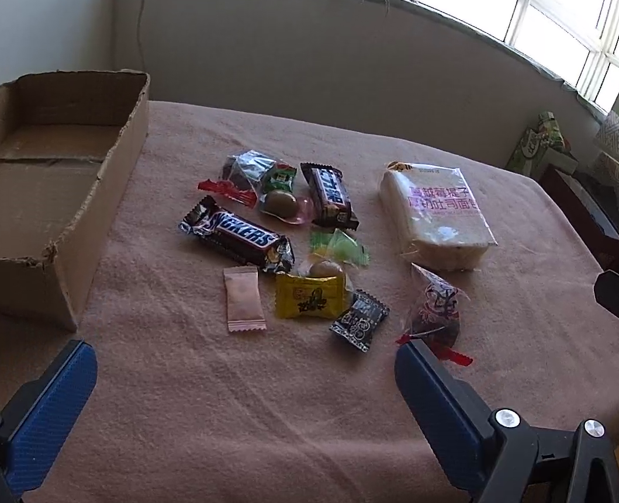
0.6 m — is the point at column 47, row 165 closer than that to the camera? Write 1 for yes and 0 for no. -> 1
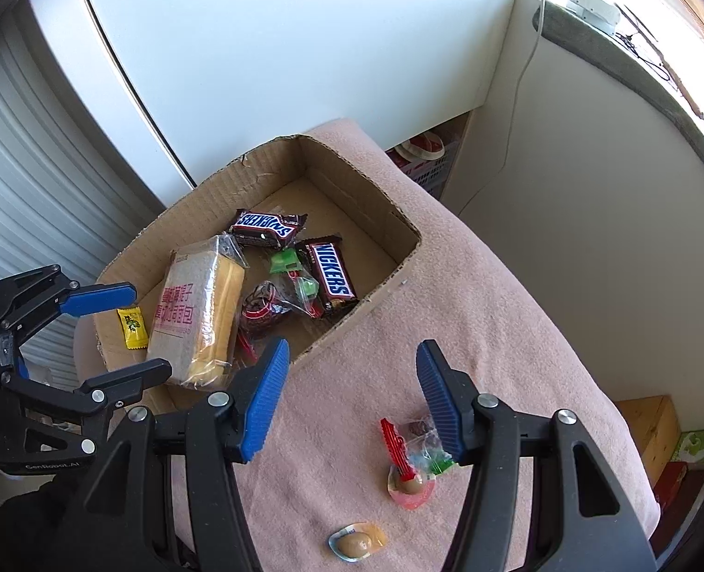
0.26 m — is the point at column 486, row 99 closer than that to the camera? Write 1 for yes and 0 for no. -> 0
